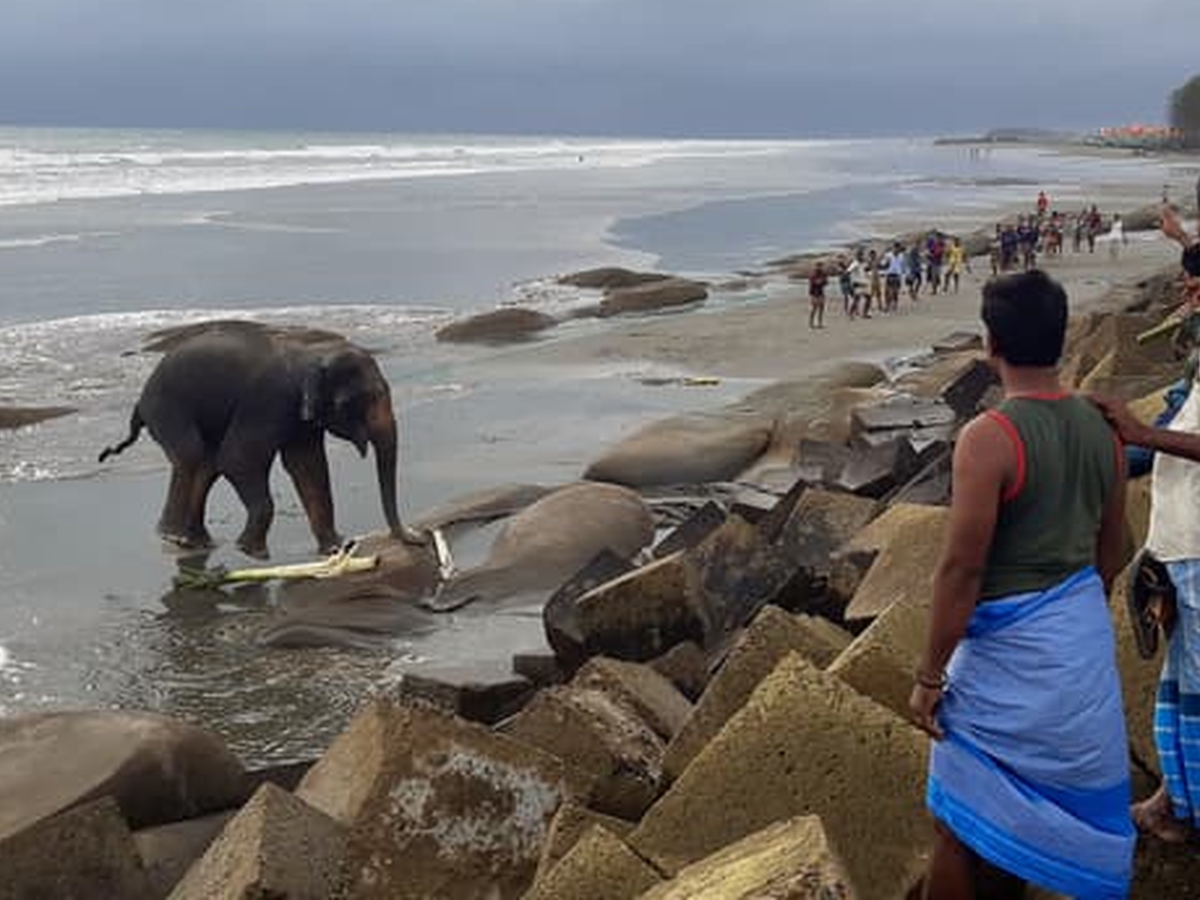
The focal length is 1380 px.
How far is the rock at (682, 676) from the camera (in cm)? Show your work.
Opposite edges: (649, 661), (696, 701)
Physical span ≈ 25.1 cm
Span in the image = √((696 − 649)² + (701 − 661)²) = 62 px
Depth = focal length × physical span ÷ span in the image = 1380 × 25.1 ÷ 62 = 558.7 cm
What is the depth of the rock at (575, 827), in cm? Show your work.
Opposite edges: (535, 872), (632, 824)
Physical span ≈ 28.8 cm
Span in the image = √((632 − 535)² + (872 − 824)²) = 108 px
Depth = focal length × physical span ÷ span in the image = 1380 × 28.8 ÷ 108 = 368.0 cm
